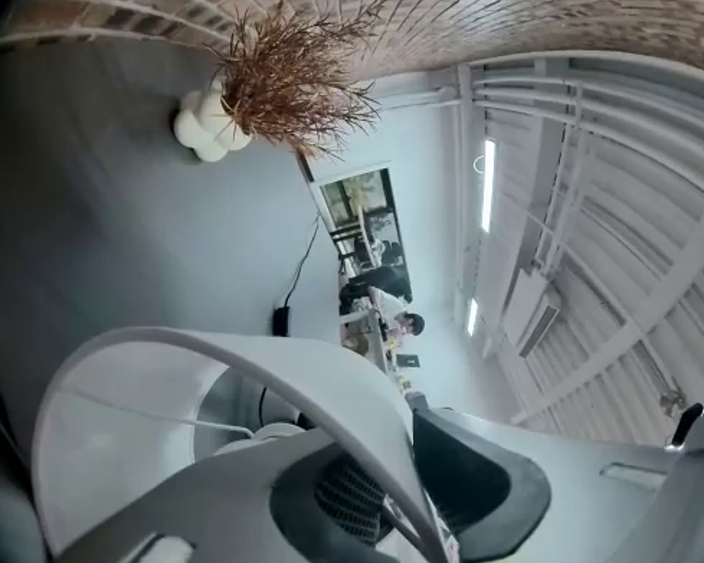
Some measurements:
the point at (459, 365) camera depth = 4.0 m
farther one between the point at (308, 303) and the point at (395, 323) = the point at (395, 323)
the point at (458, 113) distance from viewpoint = 2.4 m
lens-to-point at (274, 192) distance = 0.5 m
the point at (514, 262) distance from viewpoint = 2.4 m
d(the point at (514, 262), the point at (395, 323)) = 1.9 m
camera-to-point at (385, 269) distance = 2.4 m
